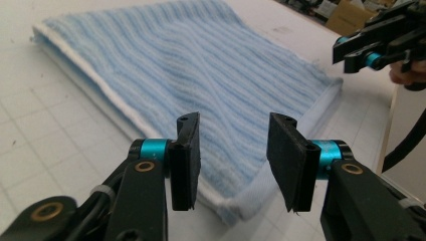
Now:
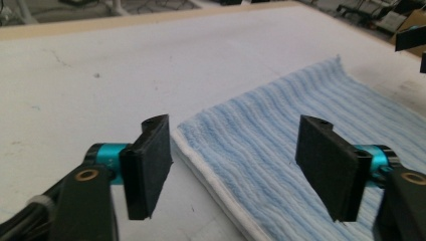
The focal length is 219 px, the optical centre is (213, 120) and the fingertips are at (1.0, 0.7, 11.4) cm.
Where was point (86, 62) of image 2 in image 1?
out of view
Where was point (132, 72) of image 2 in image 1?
out of view
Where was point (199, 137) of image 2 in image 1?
[78, 38]
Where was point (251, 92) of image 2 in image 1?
[126, 10]
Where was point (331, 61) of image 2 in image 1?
[214, 2]
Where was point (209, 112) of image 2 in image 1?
[83, 17]
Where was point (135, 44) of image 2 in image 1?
out of view
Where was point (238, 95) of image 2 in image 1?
[111, 9]
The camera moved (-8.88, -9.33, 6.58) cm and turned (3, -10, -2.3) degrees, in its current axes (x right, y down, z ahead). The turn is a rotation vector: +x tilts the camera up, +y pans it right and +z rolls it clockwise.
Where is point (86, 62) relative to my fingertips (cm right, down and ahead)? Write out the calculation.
Match in image 1: out of view, so can't triangulate
Depth by eye ≈ 22.3 cm
Right of the camera = (x − centre x) × depth / focal length = (86 − 213) × 22.3 / 219 = -12.9 cm
Down from the camera = (y − centre y) × depth / focal length = (62 − 120) × 22.3 / 219 = -5.9 cm
From the fingertips = (right, down, depth) − fingertips = (-12.9, -5.9, 22.3) − (1.0, 0.7, 11.4) = (-13.9, -6.6, 10.9) cm
Would closing now pinch that exact spot? no
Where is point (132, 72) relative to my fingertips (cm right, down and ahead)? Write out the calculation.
Match in image 1: out of view, so can't triangulate
Depth by eye ≈ 22.5 cm
Right of the camera = (x − centre x) × depth / focal length = (132 − 213) × 22.5 / 219 = -8.3 cm
Down from the camera = (y − centre y) × depth / focal length = (72 − 120) × 22.5 / 219 = -4.9 cm
From the fingertips = (right, down, depth) − fingertips = (-8.3, -4.9, 22.5) − (1.0, 0.7, 11.4) = (-9.3, -5.6, 11.1) cm
Would closing now pinch that exact spot? no
